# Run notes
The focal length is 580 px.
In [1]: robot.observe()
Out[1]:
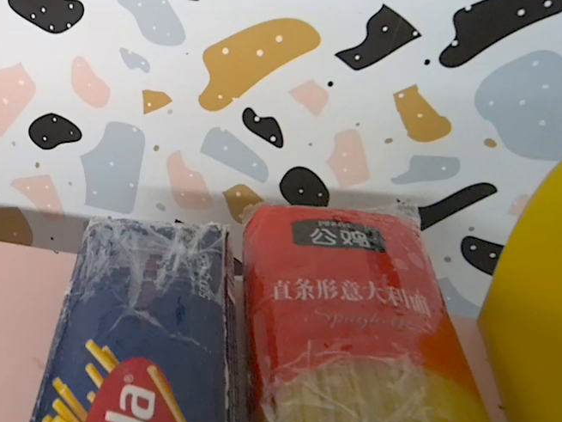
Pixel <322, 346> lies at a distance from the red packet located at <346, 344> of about 9 mm.
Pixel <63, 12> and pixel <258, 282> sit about 201 mm from each other.
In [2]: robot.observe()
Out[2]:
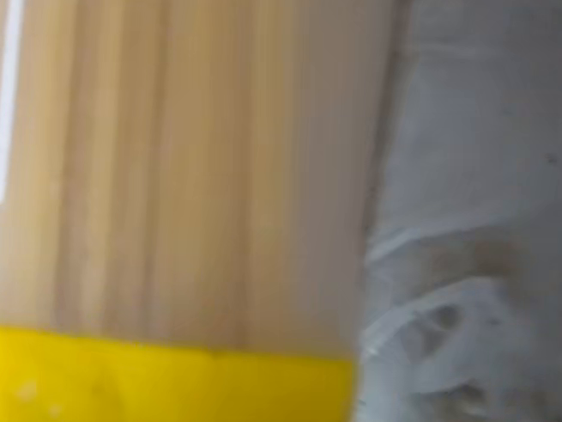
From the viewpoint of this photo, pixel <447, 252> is 151 mm away.
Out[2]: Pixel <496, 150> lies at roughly 146 mm from the camera.
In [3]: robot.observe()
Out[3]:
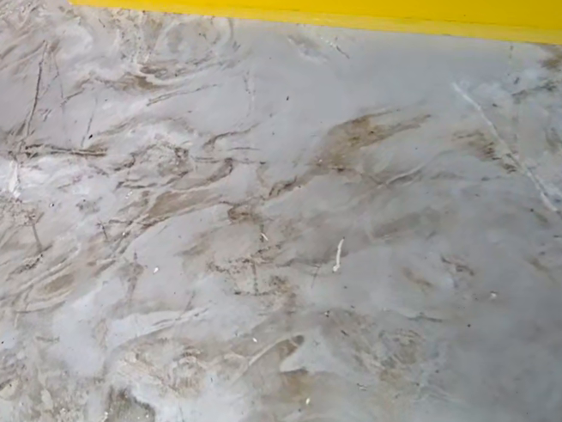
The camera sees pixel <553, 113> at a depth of 363 mm.
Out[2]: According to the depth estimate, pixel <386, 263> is 158 mm from the camera.
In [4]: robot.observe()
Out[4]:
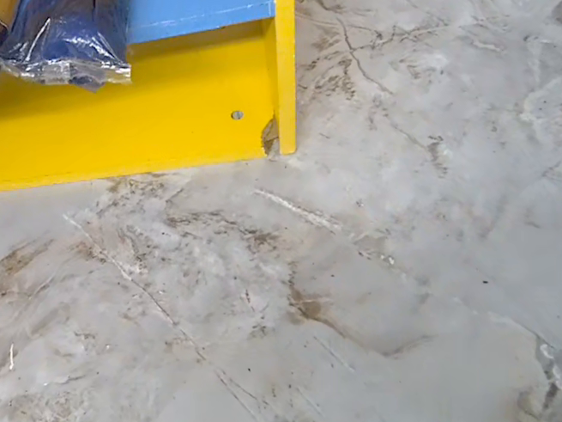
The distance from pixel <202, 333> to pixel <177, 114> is 184 mm.
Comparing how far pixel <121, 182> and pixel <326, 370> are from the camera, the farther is pixel <121, 182>.
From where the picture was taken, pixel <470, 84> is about 511 mm away.
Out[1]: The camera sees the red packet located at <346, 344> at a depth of 231 mm.
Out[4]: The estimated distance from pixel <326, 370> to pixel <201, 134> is 199 mm.
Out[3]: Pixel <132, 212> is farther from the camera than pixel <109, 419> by 54 mm.
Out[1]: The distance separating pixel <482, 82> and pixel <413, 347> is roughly 169 mm.
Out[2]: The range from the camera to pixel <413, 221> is 155 mm.
